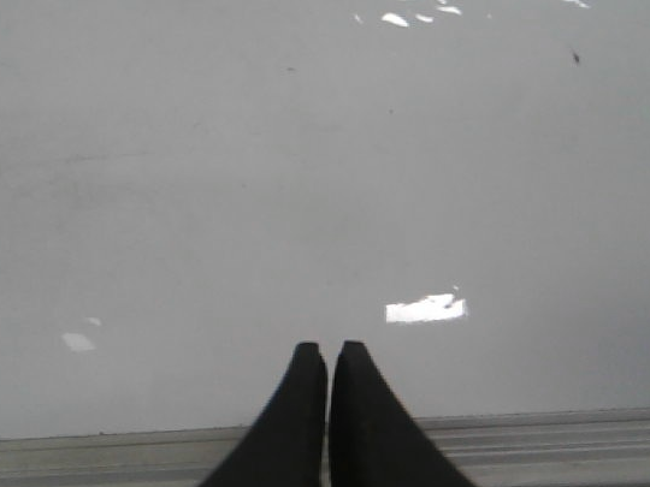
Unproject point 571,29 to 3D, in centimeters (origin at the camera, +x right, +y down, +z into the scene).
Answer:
(7.2, -6.3, 17.3)

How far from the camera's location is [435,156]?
0.17m

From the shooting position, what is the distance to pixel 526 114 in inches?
6.76

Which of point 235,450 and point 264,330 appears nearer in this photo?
point 235,450

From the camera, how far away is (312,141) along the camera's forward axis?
0.17m

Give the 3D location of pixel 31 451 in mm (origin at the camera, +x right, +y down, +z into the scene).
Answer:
(-76, 54, 158)

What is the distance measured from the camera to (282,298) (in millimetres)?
170

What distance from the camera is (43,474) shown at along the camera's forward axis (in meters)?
0.15

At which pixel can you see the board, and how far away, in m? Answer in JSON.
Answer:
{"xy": [246, 167], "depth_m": 0.174}

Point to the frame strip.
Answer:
(569, 446)

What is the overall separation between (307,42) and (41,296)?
0.11 metres

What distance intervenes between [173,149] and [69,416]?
80 mm

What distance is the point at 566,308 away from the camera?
6.54 inches

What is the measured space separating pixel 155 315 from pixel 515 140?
0.12m

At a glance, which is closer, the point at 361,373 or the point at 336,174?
the point at 361,373

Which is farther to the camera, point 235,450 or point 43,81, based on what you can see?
point 43,81

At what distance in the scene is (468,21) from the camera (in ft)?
0.57

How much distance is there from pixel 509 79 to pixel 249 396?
11.7cm

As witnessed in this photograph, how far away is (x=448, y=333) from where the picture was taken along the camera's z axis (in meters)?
0.17
